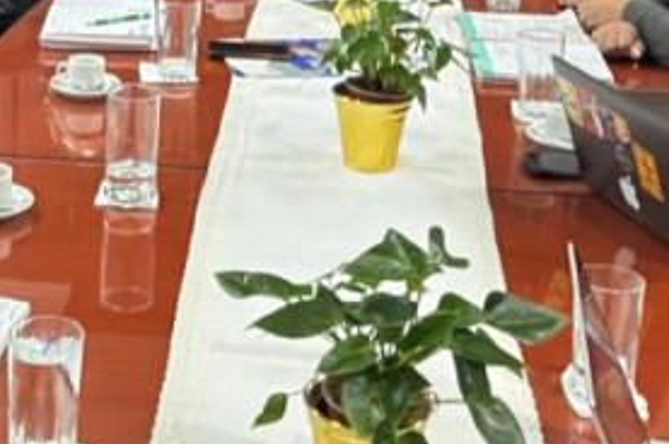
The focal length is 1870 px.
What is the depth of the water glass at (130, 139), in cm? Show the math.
Edges: (131, 84), (129, 211)
Actual size ≈ 15.8 cm
Size in the image = √((131 - 129)² + (211 - 84)²) = 127 px
Depth = focal length · actual size / size in the image = 1870 · 15.8 / 127 = 232.6 cm
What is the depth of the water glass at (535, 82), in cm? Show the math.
Edges: (540, 27), (536, 122)
Actual size ≈ 14.4 cm
Size in the image = √((540 - 536)² + (122 - 27)²) = 95 px
Depth = focal length · actual size / size in the image = 1870 · 14.4 / 95 = 283.5 cm
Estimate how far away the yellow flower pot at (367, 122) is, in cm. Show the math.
Edges: (354, 82), (354, 171)
Actual size ≈ 12.1 cm
Size in the image = 171 - 82 = 89 px
Depth = focal length · actual size / size in the image = 1870 · 12.1 / 89 = 254.2 cm
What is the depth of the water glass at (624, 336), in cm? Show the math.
Edges: (639, 272), (642, 417)
Actual size ≈ 14.5 cm
Size in the image = √((642 - 639)² + (417 - 272)²) = 145 px
Depth = focal length · actual size / size in the image = 1870 · 14.5 / 145 = 187.0 cm
